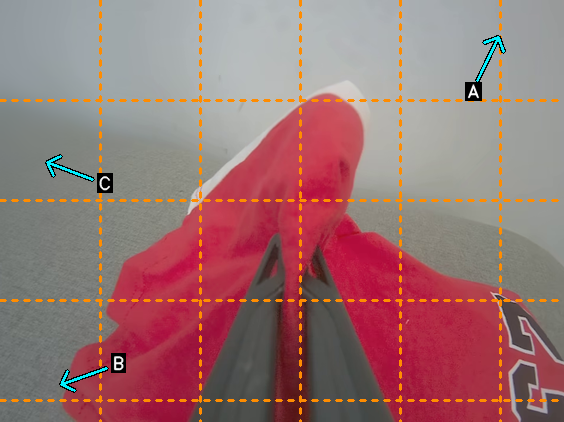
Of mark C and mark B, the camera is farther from mark C.
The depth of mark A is 0.288 meters.
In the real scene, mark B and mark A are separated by 0.447 meters, point to point.
